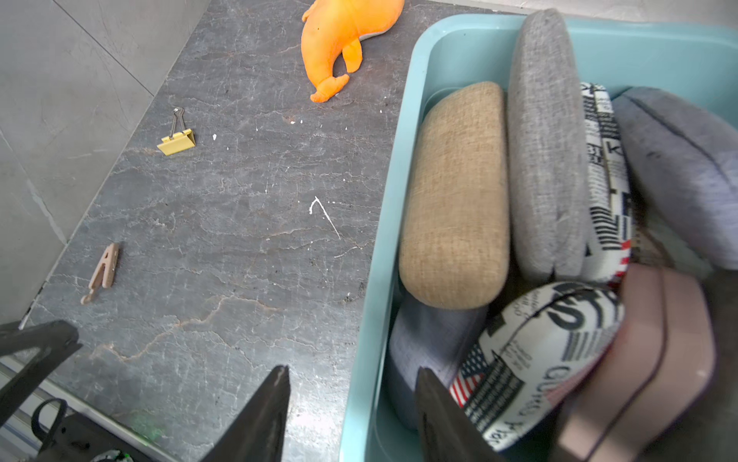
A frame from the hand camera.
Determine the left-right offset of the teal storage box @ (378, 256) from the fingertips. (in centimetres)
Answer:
right 1.2 cm
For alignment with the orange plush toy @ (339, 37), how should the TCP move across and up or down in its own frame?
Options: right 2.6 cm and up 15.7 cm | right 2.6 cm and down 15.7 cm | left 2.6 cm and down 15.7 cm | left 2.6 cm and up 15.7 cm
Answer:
left 2.6 cm and up 15.7 cm
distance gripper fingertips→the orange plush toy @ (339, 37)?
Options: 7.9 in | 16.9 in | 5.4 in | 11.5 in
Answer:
16.9 in
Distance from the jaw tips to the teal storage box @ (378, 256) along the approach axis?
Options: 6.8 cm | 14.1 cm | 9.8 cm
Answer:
6.8 cm
